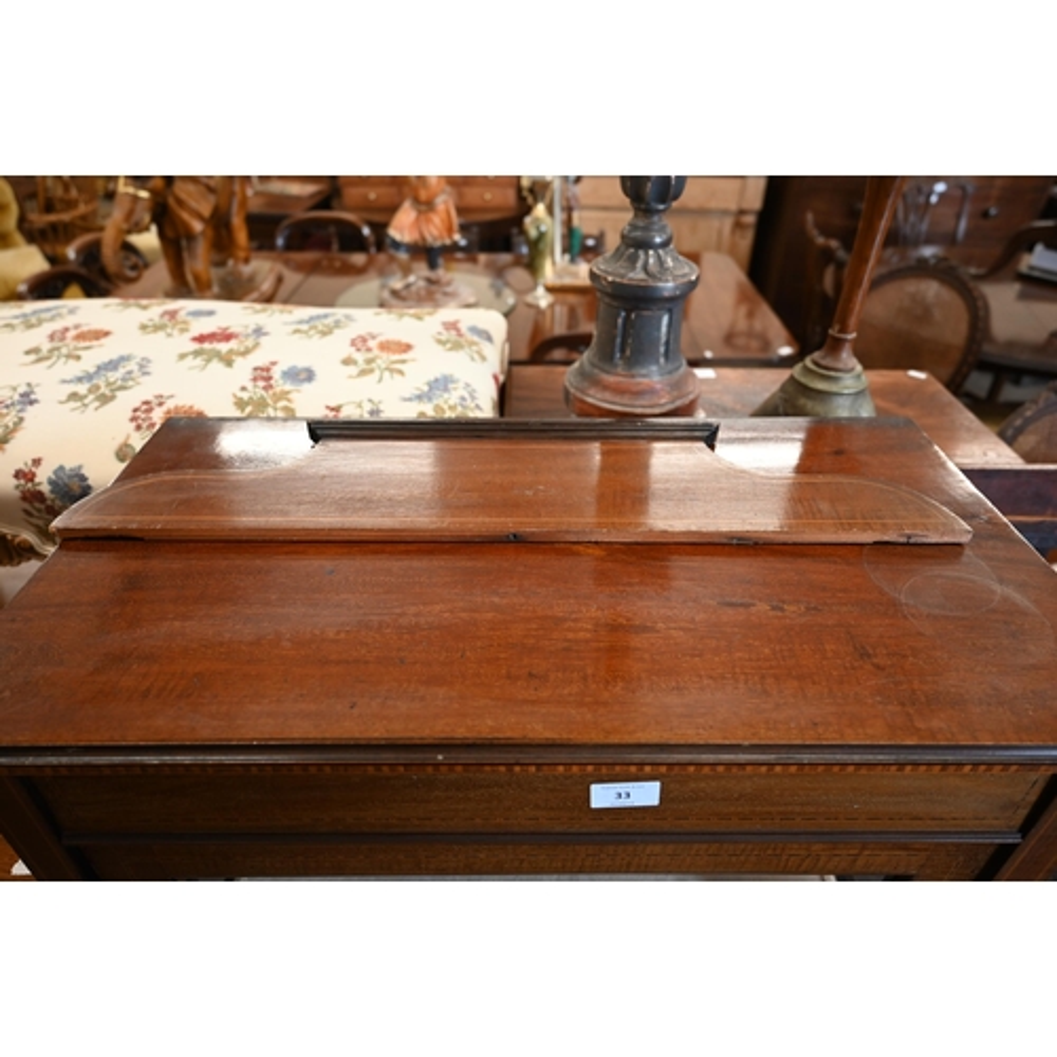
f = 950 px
the verdigris lamp column at [836, 356] camera distance ... 925 millimeters
the wooden table at [576, 309] vs the lamp stem at [861, 271] nearer camera ... The lamp stem
